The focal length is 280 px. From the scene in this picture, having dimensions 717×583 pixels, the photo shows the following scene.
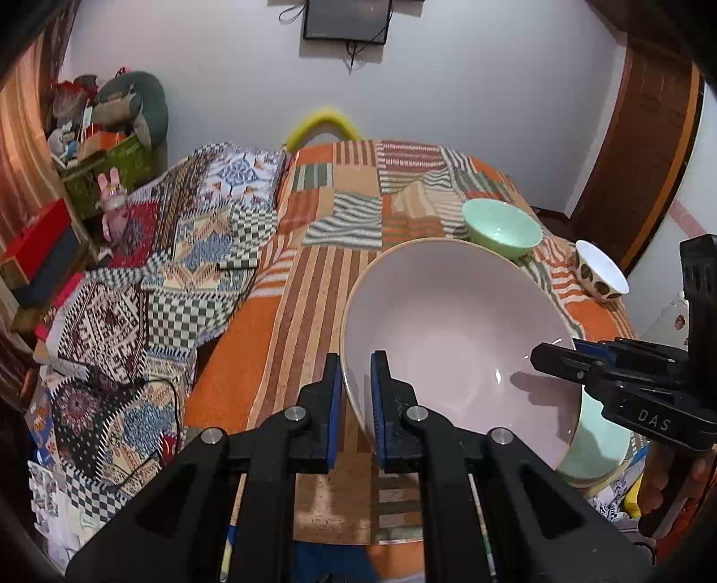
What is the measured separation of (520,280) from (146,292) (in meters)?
0.56

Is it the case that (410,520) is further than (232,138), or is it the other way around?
(232,138)

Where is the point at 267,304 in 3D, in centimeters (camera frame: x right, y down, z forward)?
(-11.4, 1.8, 32.6)

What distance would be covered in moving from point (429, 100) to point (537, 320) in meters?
1.52

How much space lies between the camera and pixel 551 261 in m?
0.41

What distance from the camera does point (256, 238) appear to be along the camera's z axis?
505 mm

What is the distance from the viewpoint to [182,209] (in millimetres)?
551

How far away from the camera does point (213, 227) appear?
53.4 centimetres

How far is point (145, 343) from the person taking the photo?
393 millimetres

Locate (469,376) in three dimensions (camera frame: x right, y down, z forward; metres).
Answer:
(0.070, 0.055, 0.160)

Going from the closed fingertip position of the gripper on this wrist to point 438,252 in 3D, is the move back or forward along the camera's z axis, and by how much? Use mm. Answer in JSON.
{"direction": "forward", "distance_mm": 34}

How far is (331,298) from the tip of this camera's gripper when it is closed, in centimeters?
20.9

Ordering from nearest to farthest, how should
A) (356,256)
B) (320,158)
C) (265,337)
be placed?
(265,337) < (356,256) < (320,158)

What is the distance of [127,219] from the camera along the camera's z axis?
1.777 ft

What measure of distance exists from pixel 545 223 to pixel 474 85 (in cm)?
129.2

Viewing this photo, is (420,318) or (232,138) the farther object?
(232,138)

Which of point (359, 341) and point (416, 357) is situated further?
point (416, 357)

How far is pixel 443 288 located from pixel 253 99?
1445 mm

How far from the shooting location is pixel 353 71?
1.05 m

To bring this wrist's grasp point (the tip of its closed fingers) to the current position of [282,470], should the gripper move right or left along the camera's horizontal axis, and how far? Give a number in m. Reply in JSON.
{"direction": "left", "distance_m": 0.018}

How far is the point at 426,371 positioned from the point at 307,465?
4.26 inches

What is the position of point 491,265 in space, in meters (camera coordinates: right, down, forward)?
(0.088, -0.016, 0.168)

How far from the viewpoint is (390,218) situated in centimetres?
46.6

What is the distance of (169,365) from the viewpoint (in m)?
0.38

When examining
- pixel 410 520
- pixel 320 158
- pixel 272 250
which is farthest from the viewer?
pixel 320 158

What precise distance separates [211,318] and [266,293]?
0.523 ft

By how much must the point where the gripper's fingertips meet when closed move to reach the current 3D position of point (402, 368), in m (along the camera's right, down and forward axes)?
(0.025, 0.010, 0.021)
